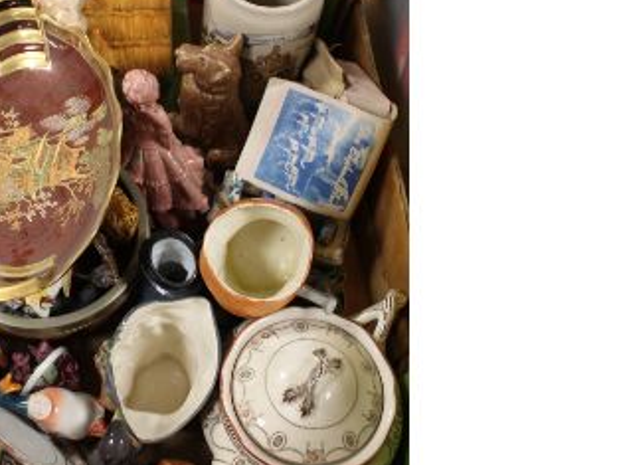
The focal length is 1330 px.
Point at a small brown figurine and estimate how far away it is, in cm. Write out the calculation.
Pixel: (159, 155)
Edge pixels: (129, 72), (182, 220)
Size in pixels = √((182 − 129)² + (220 − 72)²) = 157 px
Real size ≈ 12.6 cm
Depth = focal length × real size ÷ size in pixels = 1330 × 12.6 ÷ 157 = 106.7 cm
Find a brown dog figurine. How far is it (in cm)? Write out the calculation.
Pixel: (212, 101)
Edge pixels: (206, 46), (218, 167)
Size in pixels = √((218 − 206)² + (167 − 46)²) = 122 px
Real size ≈ 9.8 cm
Depth = focal length × real size ÷ size in pixels = 1330 × 9.8 ÷ 122 = 106.8 cm
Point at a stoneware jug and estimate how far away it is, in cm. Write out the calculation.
Pixel: (163, 365)
Edge pixels: (139, 440), (188, 297)
Size in pixels = √((188 − 139)² + (440 − 297)²) = 151 px
Real size ≈ 11.6 cm
Depth = focal length × real size ÷ size in pixels = 1330 × 11.6 ÷ 151 = 102.2 cm
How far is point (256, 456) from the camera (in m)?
0.931
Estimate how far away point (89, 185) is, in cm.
96.2
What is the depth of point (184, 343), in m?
1.029
